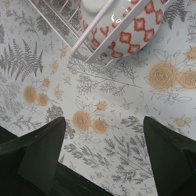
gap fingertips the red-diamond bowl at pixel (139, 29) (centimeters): 11.1
